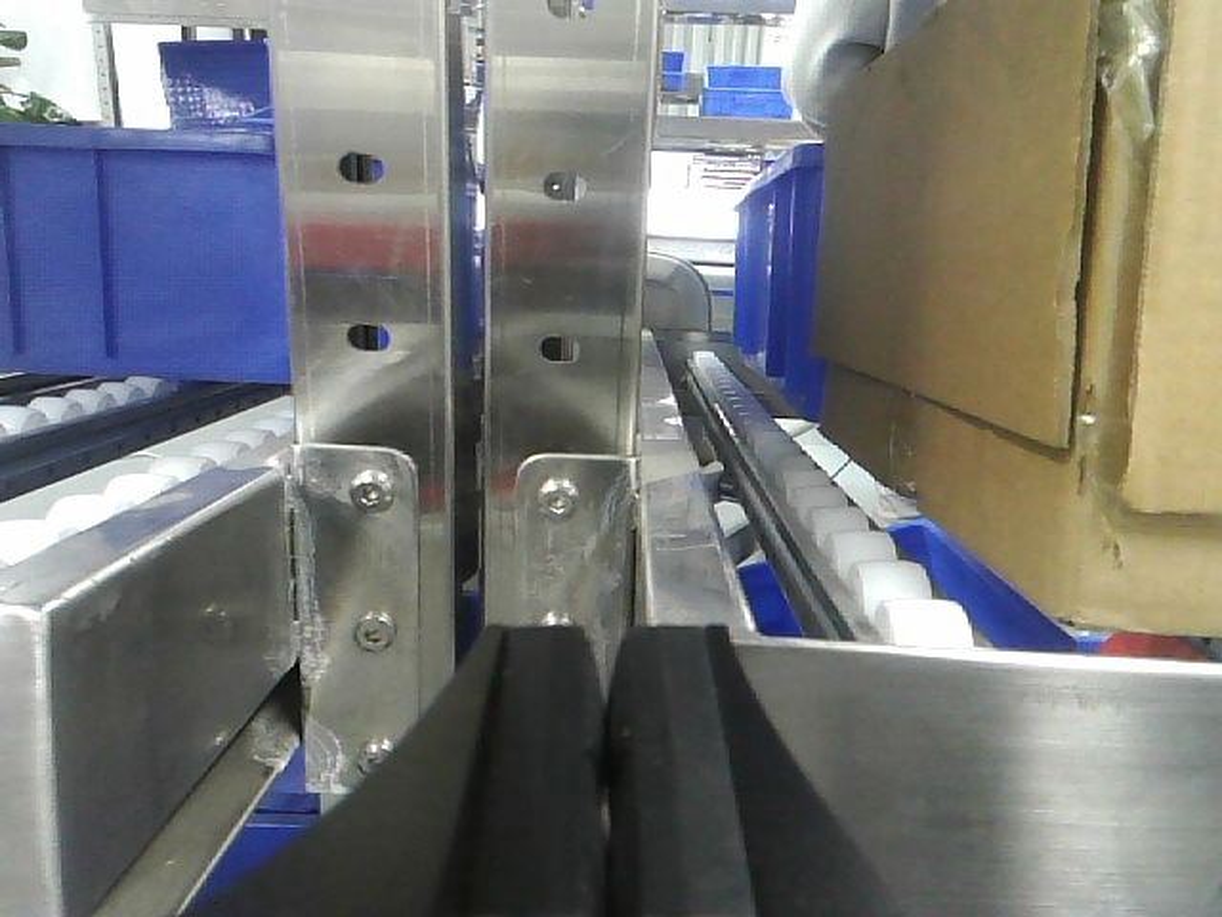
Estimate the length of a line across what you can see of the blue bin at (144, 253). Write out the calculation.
Physical size ≈ 17.0 cm
Endpoints: (140, 373), (149, 133)
Size in the image = √((149 - 140)² + (373 - 133)²) = 240 px
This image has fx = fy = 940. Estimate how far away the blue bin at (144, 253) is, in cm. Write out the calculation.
Distance from the camera = focal length × physical size / size in the image = 940 × 17.0 / 240 = 66.6 cm
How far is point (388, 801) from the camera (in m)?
0.08
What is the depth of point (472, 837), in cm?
7.6
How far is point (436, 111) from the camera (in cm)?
26.8
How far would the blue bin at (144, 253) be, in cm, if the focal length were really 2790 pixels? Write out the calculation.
Distance from the camera = focal length × physical size / size in the image = 2790 × 17.0 / 240 = 197.6 cm
